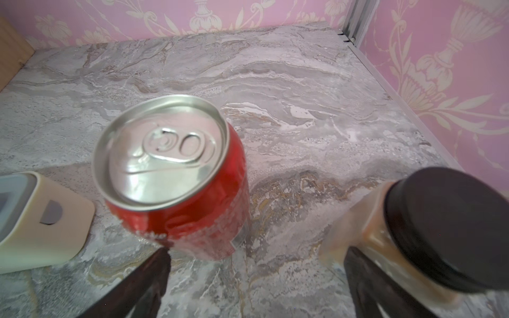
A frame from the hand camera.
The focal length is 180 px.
[INFO] tip-to-black-lidded jar at 429,228 offset (centimetres; count right and down and forward as positive): (6.4, -3.6, -1.4)
[INFO] the red soda can at 176,171 height off gripper centerline, wrist view (centimetres; count down as positive): -5.4
[INFO] the red soda can at 176,171 lateral side vs the fingertips: left
